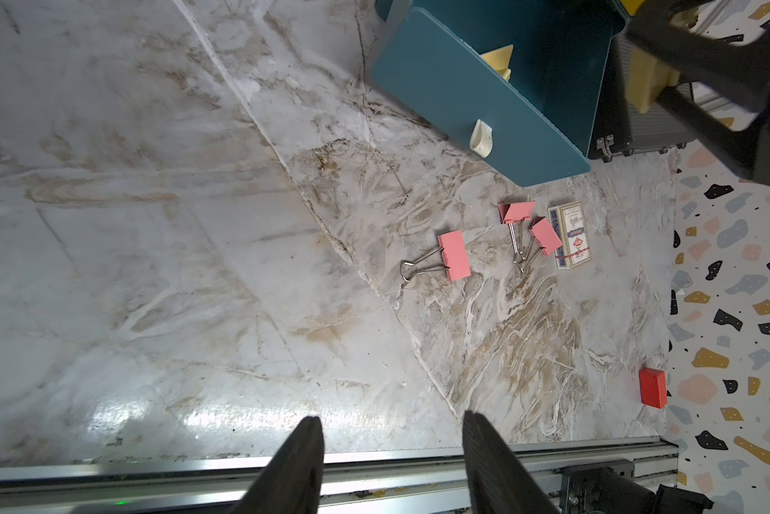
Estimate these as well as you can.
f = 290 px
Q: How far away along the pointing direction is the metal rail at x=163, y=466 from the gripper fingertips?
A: 6 cm
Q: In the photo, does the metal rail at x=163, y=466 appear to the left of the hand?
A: yes
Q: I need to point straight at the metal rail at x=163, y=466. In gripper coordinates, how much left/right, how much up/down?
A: left 17 cm, down 13 cm
